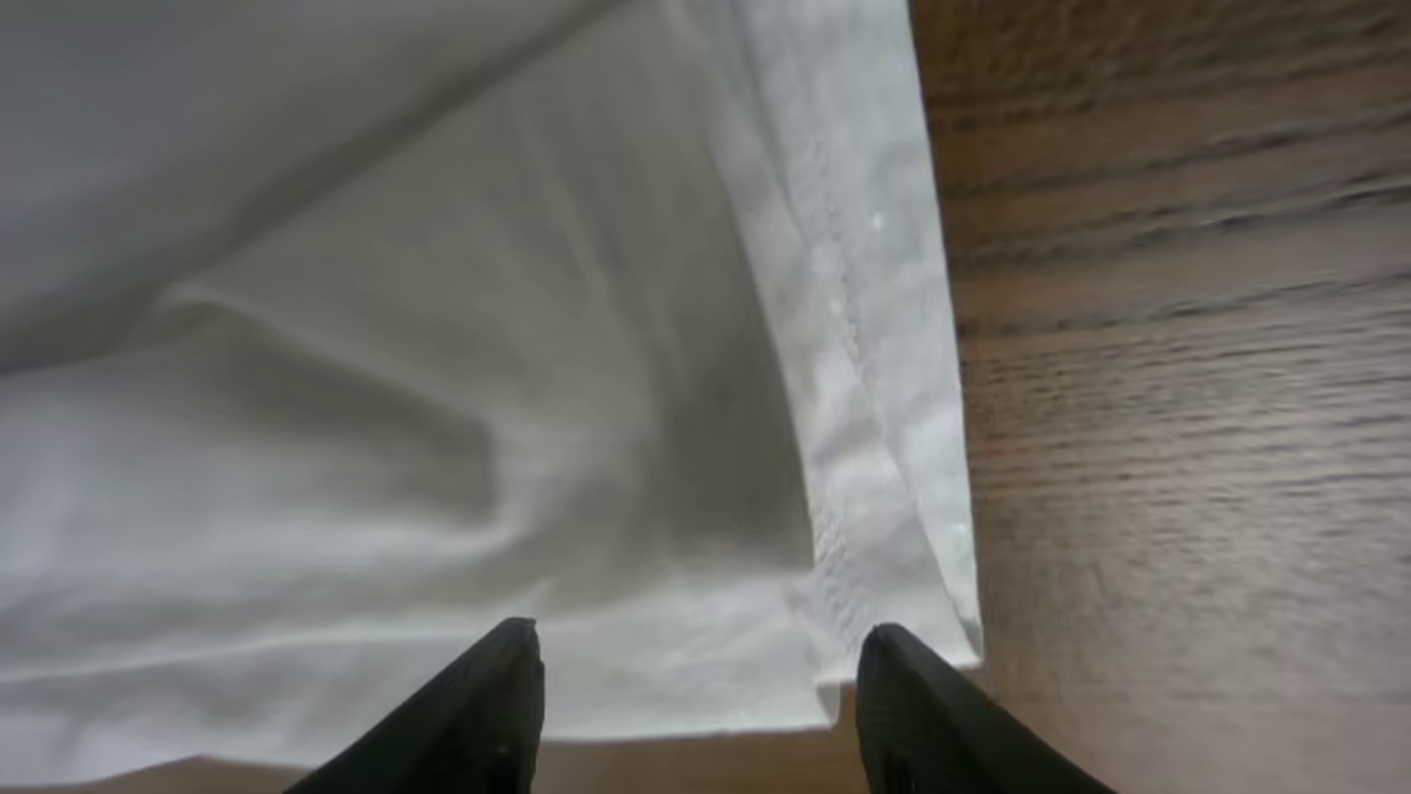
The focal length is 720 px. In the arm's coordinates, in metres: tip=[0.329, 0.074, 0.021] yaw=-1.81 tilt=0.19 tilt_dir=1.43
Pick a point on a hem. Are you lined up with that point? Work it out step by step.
Hem: pixel (849, 331)
Spot straight below the gripper: (727, 543)
Offset right in the image ≈ 0.016 m
Offset up in the image ≈ 0.037 m
Image right, in the arm's axes = (cos(yaw), sin(yaw)) = (cos(-1.81), sin(-1.81)) = (-0.237, -0.972)
Image up, in the arm's axes = (-sin(yaw), cos(yaw)) = (0.972, -0.237)
Move = offset right · image right + offset up · image up = 0.016 · (-0.237, -0.972) + 0.037 · (0.972, -0.237) = (0.032, -0.024) m
New position = tip + move = (0.329, 0.074) + (0.032, -0.024) = (0.361, 0.050) m
Distance to move = √(0.032² + (-0.024)²) = 0.040 m
Lined up (within 0.02 m)? 0.040 ≥ 0.02, so no
